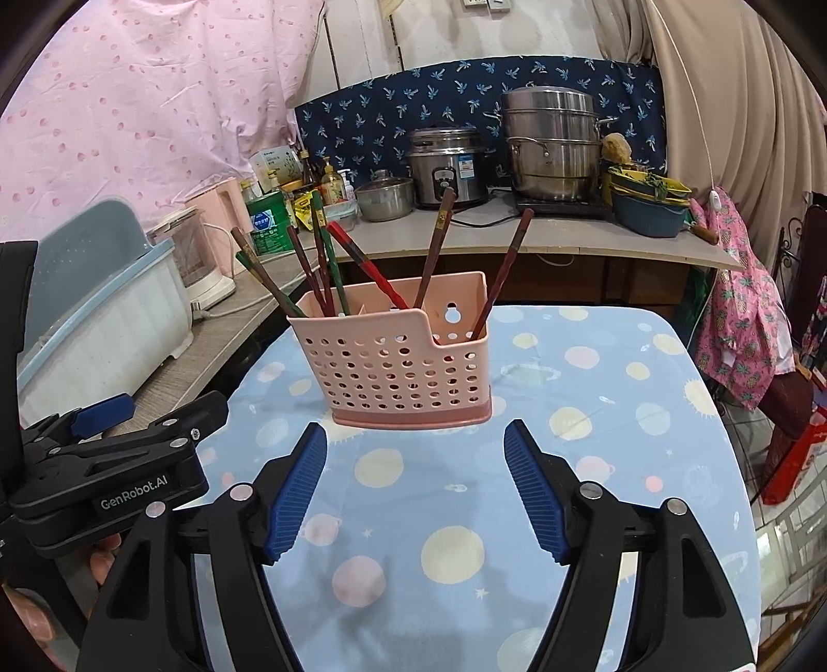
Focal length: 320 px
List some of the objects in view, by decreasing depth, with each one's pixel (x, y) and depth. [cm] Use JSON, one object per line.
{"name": "sauce bottle", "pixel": [309, 178], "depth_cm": 104.4}
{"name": "sauce bottle", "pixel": [248, 194], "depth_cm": 91.7}
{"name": "silver cooking pot", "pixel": [387, 197], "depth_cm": 87.7}
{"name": "silver rice cooker", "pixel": [439, 158], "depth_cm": 81.2}
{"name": "green canister", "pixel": [269, 214], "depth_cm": 73.9}
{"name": "silver cooking pot", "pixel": [552, 137], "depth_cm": 62.3}
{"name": "blue plastic basin", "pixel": [651, 219], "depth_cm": 57.8}
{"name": "yellow plastic basket", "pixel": [645, 185], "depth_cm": 52.6}
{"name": "pink plastic basket", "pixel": [378, 366], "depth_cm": 29.8}
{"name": "chopstick", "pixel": [290, 308], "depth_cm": 28.7}
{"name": "chopstick", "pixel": [511, 254], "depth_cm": 27.1}
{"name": "chopstick", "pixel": [444, 216], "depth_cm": 26.2}
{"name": "chopstick", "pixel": [343, 239], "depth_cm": 21.6}

